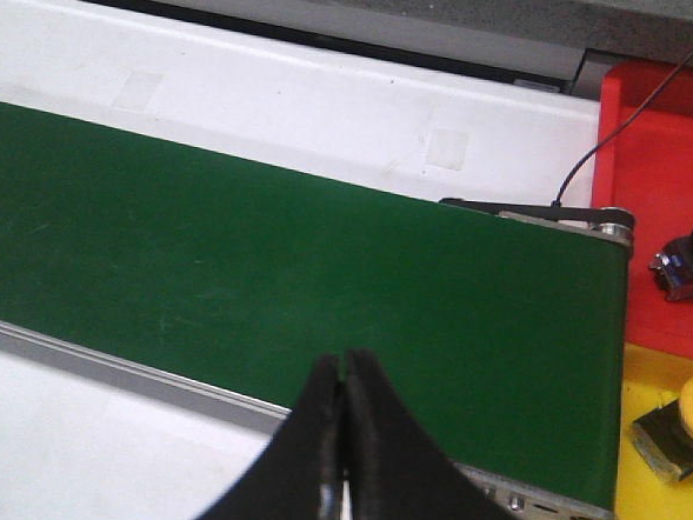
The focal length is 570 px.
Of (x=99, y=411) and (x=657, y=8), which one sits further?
(x=657, y=8)

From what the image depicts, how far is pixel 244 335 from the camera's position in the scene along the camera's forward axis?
31.6 centimetres

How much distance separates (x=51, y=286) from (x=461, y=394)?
0.781ft

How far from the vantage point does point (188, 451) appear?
35.5 cm

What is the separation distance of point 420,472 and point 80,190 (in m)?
0.353

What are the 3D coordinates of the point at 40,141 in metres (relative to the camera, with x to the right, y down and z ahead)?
(-0.206, -0.080, 0.390)

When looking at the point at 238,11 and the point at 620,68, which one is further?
the point at 238,11

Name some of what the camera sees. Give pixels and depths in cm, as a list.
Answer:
- yellow-capped button (682, 426): 29.0 cm
- red plastic tray (657, 148): 45.4 cm
- yellow plastic tray (673, 501): 32.7 cm
- long green conveyor belt (262, 267): 33.6 cm

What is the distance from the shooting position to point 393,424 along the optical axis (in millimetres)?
85

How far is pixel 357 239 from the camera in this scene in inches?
13.51

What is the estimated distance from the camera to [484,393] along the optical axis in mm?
296

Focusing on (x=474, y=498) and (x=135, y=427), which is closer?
(x=474, y=498)

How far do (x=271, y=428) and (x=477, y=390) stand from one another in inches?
5.13

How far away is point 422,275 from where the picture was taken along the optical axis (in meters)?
0.330

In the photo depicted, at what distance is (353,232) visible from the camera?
346mm

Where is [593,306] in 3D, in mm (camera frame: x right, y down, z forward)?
(134, 25, 316)

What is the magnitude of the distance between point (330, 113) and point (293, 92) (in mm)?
42

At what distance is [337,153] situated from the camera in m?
0.467
